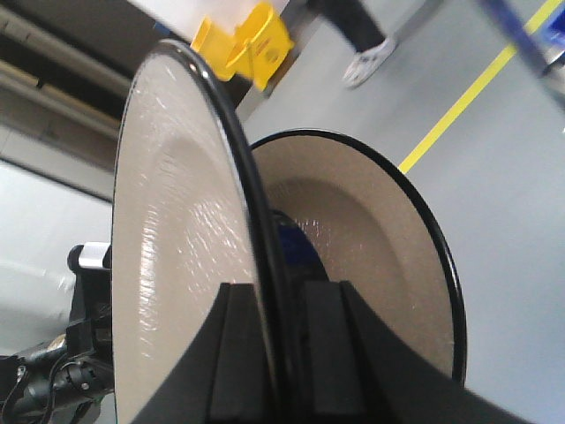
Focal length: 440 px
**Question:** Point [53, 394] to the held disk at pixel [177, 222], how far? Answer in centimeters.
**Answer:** 29.4 cm.

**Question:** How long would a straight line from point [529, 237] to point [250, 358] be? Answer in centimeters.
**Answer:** 135.2 cm.

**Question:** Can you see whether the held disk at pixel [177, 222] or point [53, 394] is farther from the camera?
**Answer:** Point [53, 394].

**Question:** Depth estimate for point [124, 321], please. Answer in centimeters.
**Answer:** 23.7 cm.

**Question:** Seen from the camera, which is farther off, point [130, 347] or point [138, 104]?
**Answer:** Point [130, 347].

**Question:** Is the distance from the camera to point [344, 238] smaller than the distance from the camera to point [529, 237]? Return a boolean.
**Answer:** True

